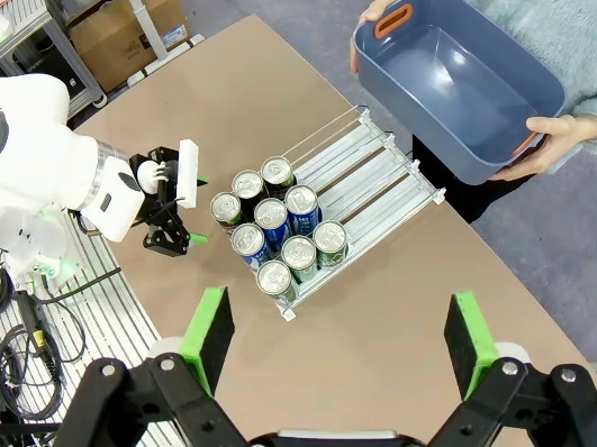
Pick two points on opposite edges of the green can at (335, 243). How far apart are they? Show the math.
Actual size ≈ 4.7 cm
Opposite edges: (316, 248), (346, 241)
Apparent size = √((346 − 316)² + (248 − 241)²) = 31 px
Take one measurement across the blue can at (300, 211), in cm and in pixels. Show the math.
Actual size ≈ 4.5 cm
Opposite edges: (290, 214), (318, 206)
Apparent size = √((318 − 290)² + (214 − 206)²) = 29 px
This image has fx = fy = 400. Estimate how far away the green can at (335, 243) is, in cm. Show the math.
Depth = focal length × actual size ÷ apparent size = 400 × 4.7 ÷ 31 = 60.6 cm
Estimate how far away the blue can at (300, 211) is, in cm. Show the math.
Depth = focal length × actual size ÷ apparent size = 400 × 4.5 ÷ 29 = 62.1 cm
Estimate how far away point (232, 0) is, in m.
2.205
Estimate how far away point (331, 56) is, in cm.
203.6
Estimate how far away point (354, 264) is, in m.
0.729
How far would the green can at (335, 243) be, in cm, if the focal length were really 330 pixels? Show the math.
Depth = focal length × actual size ÷ apparent size = 330 × 4.7 ÷ 31 = 50.0 cm
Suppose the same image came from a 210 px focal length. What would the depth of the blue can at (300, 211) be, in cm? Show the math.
Depth = focal length × actual size ÷ apparent size = 210 × 4.5 ÷ 29 = 32.6 cm
